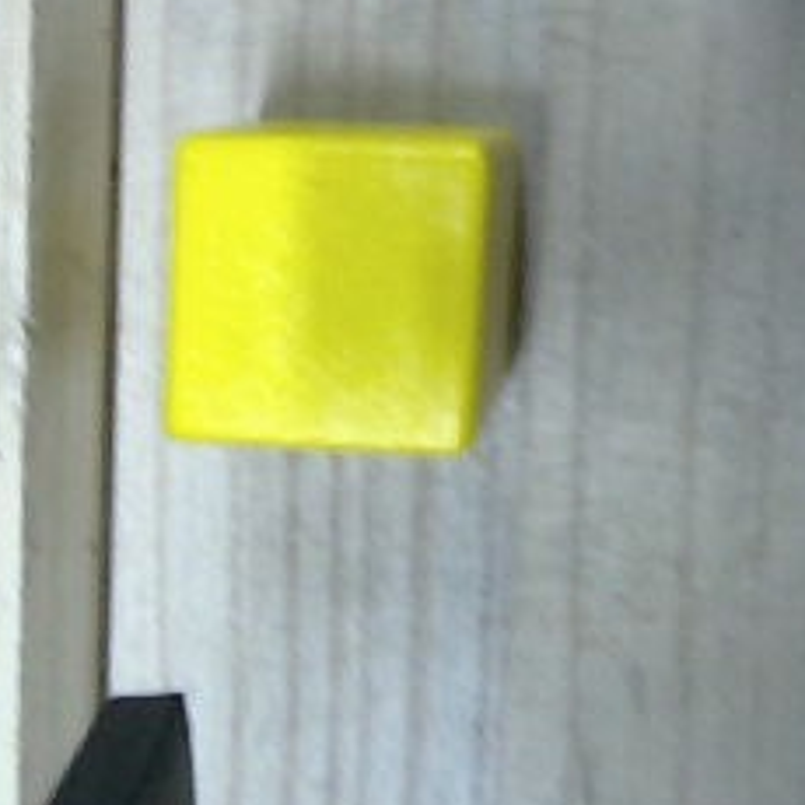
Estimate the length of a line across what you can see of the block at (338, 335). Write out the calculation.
Actual size ≈ 4.9 cm
Opposite edges: (333, 450), (348, 128)
Apparent size = √((348 - 333)² + (450 - 128)²) = 322 px
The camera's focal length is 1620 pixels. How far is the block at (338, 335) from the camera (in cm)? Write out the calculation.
Depth = focal length · actual size / apparent size = 1620 · 4.9 / 322 = 24.7 cm
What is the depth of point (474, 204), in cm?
24.1
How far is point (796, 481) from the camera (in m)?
0.29
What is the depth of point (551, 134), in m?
0.29
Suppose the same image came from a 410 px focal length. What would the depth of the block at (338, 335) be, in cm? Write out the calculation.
Depth = focal length · actual size / apparent size = 410 · 4.9 / 322 = 6.2 cm
